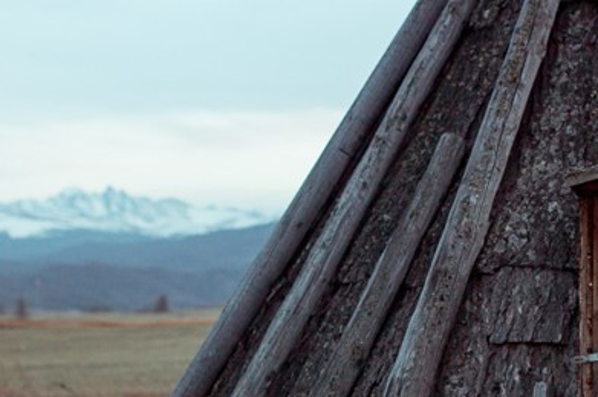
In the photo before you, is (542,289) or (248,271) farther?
(248,271)

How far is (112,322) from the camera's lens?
5183 cm

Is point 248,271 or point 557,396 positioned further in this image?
point 248,271

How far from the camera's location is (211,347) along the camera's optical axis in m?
9.29

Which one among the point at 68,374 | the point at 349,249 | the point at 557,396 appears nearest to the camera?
the point at 557,396

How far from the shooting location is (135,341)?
3945 cm

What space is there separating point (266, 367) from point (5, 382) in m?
13.9

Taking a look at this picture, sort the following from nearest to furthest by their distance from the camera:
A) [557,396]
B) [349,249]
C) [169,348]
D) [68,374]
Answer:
1. [557,396]
2. [349,249]
3. [68,374]
4. [169,348]

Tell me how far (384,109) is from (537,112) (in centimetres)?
148

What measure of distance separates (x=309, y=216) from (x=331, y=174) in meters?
0.32

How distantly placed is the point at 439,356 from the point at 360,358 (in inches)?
22.5

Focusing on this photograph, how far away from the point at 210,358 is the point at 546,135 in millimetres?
2652

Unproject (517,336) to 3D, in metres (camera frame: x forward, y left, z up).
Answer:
(7.77, -1.20, -0.76)

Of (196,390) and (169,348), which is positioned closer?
(196,390)

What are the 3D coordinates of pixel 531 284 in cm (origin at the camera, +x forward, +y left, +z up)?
(788, -129, -48)

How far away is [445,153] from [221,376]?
2182 millimetres

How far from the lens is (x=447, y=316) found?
7836mm

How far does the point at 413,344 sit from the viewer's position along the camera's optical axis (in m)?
7.79

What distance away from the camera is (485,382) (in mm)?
7770

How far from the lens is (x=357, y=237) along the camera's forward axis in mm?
8955

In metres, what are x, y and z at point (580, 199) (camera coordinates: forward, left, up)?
(7.34, -1.46, 0.00)

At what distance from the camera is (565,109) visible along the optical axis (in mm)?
8445

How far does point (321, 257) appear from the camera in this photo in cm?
884
